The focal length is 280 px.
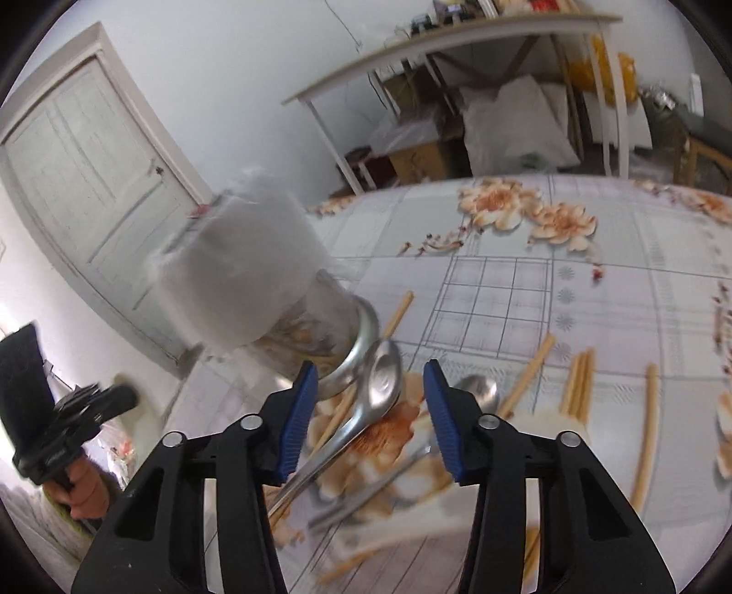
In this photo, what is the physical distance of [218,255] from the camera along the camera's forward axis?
0.132m

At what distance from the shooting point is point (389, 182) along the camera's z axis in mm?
1544

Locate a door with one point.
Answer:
(91, 173)

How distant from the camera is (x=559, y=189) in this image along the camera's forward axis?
0.250 metres

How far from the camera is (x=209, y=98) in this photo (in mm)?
1014

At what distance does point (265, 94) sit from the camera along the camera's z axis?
1.246 m

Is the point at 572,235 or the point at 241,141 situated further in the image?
the point at 241,141

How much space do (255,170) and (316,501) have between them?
22.8cm

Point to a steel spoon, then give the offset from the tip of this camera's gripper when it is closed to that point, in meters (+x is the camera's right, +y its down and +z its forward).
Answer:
(384,384), offset (0.006, 0.019, 0.052)

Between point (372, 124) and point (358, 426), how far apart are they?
226.6 cm

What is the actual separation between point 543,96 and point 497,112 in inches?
9.80

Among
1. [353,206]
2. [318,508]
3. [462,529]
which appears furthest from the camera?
[353,206]

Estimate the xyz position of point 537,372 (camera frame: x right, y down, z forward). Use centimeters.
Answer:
(10.9, 4.8, 16.0)

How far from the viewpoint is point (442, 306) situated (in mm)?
232

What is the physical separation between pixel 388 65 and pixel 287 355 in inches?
35.16

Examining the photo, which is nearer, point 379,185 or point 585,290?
point 585,290

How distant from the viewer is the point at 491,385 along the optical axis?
165 mm

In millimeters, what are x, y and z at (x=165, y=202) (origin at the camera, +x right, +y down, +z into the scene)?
(-1189, -561, 1209)

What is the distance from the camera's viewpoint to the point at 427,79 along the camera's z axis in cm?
136.1
